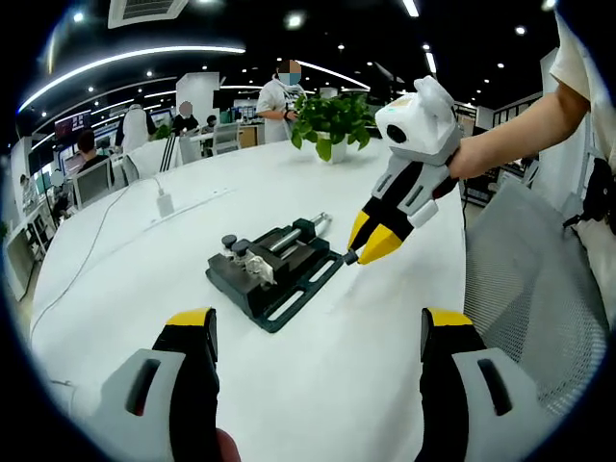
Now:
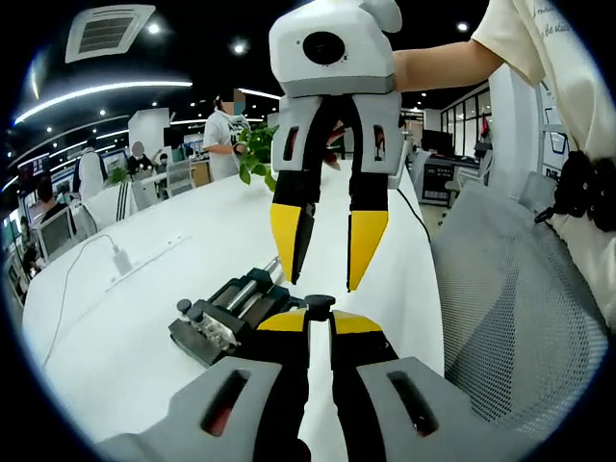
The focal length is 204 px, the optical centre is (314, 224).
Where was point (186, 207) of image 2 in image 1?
[233, 164]
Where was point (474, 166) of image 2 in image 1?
[519, 174]
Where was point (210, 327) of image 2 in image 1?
[251, 262]
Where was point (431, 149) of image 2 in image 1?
hidden
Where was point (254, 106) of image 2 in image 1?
[307, 78]
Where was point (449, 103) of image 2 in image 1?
[503, 105]
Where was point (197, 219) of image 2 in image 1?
[245, 175]
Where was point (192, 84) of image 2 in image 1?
[244, 51]
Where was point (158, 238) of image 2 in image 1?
[203, 188]
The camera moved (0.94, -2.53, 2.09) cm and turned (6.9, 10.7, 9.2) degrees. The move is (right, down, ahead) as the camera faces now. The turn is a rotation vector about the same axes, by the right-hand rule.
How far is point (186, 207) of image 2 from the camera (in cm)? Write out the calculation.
In image 1: (233, 164)
Lens distortion: too large to triangulate
Depth by eye ≈ 74.2 cm
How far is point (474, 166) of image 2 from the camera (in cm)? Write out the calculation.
In image 1: (519, 174)
Lens distortion: too large to triangulate
Depth by eye ≈ 204.6 cm
